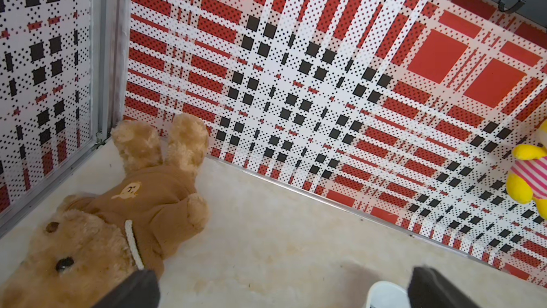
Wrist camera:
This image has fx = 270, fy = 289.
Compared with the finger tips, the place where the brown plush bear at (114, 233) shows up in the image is higher.
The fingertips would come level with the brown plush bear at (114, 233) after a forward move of 152 mm.
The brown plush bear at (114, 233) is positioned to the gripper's left.
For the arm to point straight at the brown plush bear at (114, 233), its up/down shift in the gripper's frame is 140 mm down.
